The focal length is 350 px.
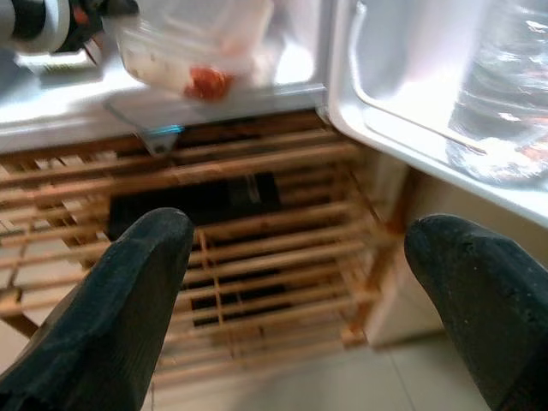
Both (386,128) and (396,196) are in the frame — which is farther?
(396,196)

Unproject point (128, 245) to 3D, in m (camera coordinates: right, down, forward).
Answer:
(-0.030, 0.009, 0.072)

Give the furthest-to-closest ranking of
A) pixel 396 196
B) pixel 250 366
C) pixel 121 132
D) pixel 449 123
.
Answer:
pixel 250 366 → pixel 396 196 → pixel 121 132 → pixel 449 123

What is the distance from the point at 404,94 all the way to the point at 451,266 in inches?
8.57

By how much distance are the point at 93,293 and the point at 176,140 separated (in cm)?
33.6

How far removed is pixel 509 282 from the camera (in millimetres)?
63

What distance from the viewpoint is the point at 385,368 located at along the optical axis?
83.8 centimetres

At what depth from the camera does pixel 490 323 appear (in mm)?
69

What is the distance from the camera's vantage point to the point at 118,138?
369 millimetres

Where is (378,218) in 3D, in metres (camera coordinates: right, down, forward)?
(0.166, 0.026, 0.551)

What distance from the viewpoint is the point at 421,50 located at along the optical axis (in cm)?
26.0

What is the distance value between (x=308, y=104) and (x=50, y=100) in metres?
0.281

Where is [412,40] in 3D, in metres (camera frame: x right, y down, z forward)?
(0.100, -0.118, 0.252)

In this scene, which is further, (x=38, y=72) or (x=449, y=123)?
(x=38, y=72)

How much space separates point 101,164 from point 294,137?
211mm

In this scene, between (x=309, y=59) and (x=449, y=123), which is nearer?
(x=449, y=123)

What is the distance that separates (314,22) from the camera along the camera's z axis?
343 millimetres

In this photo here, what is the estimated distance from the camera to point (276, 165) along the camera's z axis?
365mm

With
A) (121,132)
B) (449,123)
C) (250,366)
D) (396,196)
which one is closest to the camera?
(449,123)

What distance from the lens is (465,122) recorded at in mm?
238

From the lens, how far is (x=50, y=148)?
1.215 ft

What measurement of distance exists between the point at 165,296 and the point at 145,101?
1.103 feet
